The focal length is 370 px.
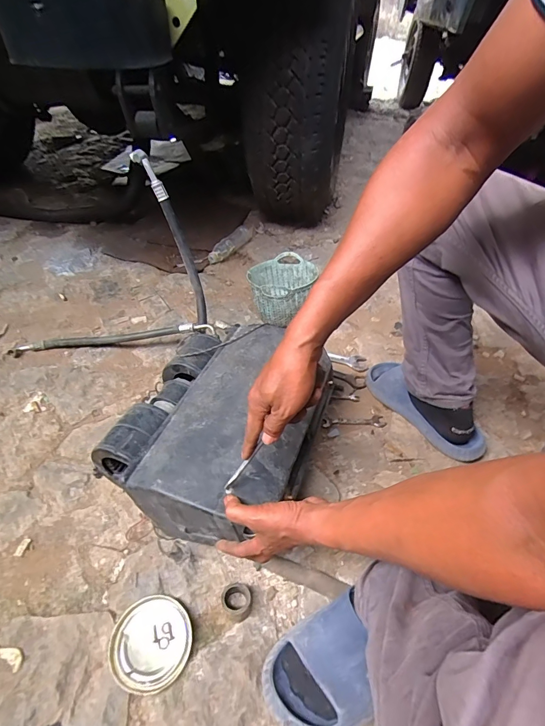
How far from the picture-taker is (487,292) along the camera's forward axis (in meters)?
0.484

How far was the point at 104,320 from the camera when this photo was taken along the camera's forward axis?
3.279ft

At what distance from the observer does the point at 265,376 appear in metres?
0.401

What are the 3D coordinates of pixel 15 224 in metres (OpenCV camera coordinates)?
(-0.936, -0.504, 1.350)

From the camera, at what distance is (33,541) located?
0.597 metres

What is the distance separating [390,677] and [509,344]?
94.4 centimetres

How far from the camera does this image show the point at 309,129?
38.58 inches

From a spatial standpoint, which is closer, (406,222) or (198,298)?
(406,222)

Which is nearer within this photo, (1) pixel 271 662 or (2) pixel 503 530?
(2) pixel 503 530

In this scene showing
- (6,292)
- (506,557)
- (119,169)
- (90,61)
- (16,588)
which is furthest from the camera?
(119,169)

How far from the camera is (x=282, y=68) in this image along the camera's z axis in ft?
3.028

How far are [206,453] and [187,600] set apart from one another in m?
0.221

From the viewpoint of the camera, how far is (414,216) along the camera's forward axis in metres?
0.350

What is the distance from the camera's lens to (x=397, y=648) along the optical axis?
0.281 metres

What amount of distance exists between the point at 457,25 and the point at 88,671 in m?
2.425

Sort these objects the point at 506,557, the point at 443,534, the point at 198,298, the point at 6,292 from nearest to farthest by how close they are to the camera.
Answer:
the point at 506,557, the point at 443,534, the point at 198,298, the point at 6,292

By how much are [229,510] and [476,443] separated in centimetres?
50.4

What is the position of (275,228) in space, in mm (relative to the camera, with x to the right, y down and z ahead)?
(12, -514, 1417)

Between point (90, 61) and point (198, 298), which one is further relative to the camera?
point (198, 298)

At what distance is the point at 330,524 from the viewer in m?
0.379

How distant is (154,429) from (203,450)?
11.7 centimetres

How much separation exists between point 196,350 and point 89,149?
1815 millimetres

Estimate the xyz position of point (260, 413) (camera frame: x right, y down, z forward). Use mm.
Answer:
(-14, 58, 419)
